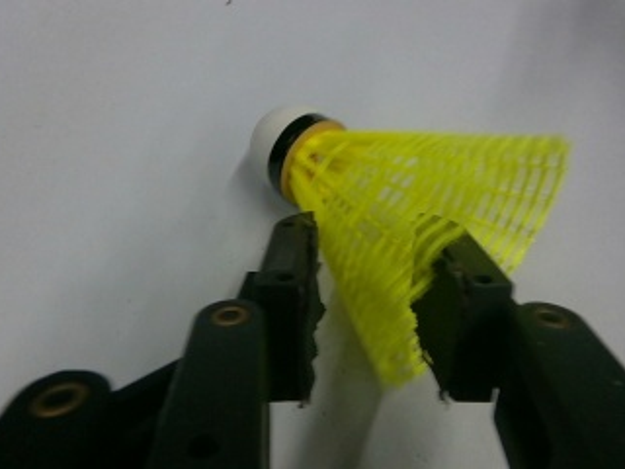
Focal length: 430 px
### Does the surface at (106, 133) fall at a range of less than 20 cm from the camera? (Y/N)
Y

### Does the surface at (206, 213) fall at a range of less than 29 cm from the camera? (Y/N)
Y

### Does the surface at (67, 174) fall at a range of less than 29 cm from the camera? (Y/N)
Y

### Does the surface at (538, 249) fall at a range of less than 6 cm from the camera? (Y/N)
N

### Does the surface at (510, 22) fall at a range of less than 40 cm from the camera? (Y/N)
Y

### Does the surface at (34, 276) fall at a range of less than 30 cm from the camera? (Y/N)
Y

